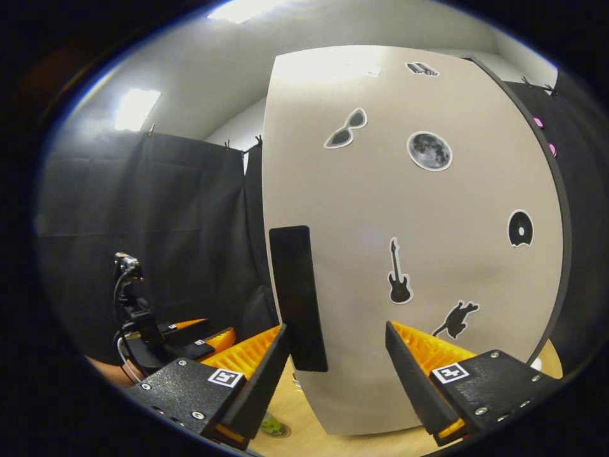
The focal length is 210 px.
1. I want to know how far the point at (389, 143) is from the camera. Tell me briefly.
Approximately 16 centimeters.
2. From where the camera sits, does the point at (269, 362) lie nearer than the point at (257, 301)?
Yep
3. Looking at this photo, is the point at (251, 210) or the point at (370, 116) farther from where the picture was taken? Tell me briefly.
The point at (251, 210), I'd say.
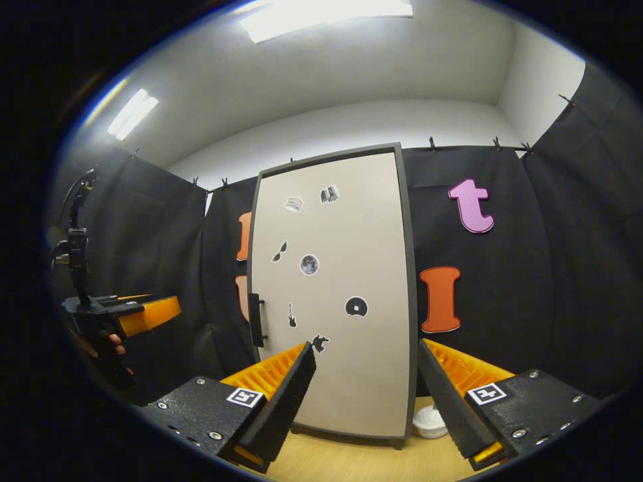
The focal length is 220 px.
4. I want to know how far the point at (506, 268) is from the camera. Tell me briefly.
Approximately 69 centimeters.
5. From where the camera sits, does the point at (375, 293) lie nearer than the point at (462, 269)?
Yep
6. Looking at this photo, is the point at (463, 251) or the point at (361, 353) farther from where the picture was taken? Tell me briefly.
The point at (463, 251), I'd say.
